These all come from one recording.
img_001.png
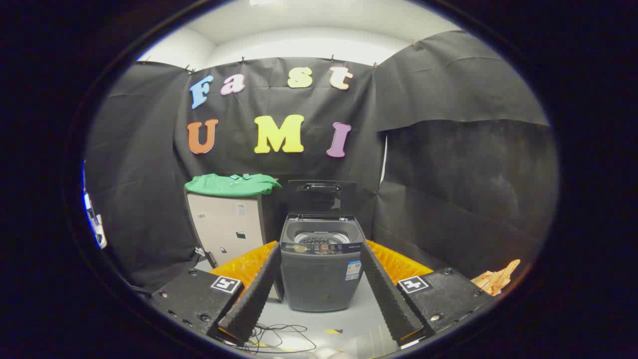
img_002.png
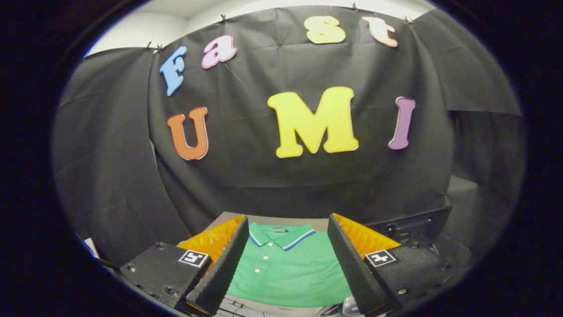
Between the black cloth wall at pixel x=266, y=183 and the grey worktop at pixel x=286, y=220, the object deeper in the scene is the black cloth wall.
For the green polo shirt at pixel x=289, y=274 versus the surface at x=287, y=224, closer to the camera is the green polo shirt at pixel x=289, y=274.
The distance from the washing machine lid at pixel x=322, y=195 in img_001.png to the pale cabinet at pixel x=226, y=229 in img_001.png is 19.5 inches.
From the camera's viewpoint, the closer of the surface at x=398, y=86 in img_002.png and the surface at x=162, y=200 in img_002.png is the surface at x=398, y=86 in img_002.png.
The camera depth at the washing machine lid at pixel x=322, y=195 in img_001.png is 32.2 inches.
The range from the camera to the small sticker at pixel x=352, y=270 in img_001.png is 22.8 inches.
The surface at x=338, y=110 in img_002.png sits 23.1 inches from the camera.
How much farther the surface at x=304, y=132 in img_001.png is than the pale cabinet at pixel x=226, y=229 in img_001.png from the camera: 21.7 inches.
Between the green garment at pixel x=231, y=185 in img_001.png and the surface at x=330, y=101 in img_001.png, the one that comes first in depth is the green garment at pixel x=231, y=185 in img_001.png.
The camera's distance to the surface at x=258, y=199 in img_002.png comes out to 31.1 inches.
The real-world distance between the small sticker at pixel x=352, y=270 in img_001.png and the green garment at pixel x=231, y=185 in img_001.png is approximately 25.0 inches.
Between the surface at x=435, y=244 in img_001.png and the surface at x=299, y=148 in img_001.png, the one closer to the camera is the surface at x=435, y=244 in img_001.png.
